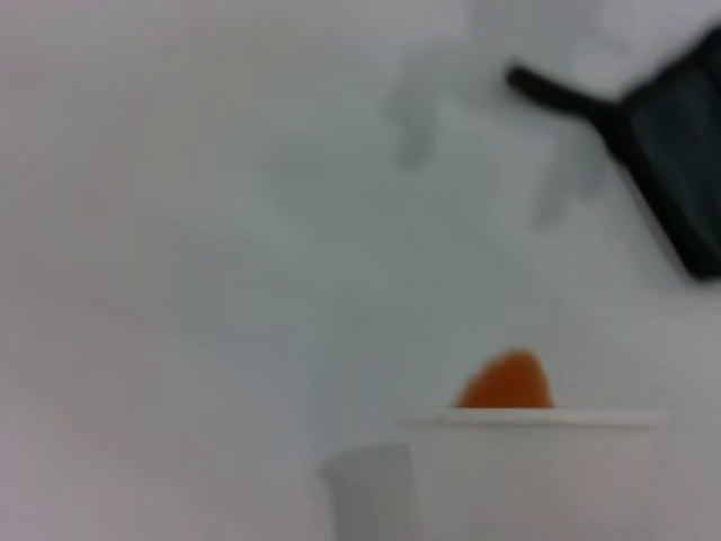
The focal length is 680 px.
Camera-to-point at (341, 37) range?
A: 33.0 cm
B: 18.0 cm
A
How far away from the viewer does the point at (150, 294) sit?
A: 26.2 cm
B: 38.0 cm
A
The point at (263, 505) — depth?
A: 10.9 cm
B: 22.8 cm
B
I'd like to know the distance between the point at (249, 247) and the point at (303, 245).
A: 9.8 cm
B: 2.2 cm
C: 4.6 cm
D: 1.0 cm
B
i need the depth for the point at (288, 396)
A: 2.8 cm
B: 24.6 cm
C: 11.9 cm
D: 5.8 cm
B
How far from the camera would you say the point at (348, 506) is?
A: 10.4 cm
B: 4.8 cm
C: 2.2 cm
D: 22.9 cm
D
I'm wondering how far the point at (288, 396) is from the point at (263, 505).
A: 1.8 cm
B: 0.8 cm
C: 3.8 cm
C
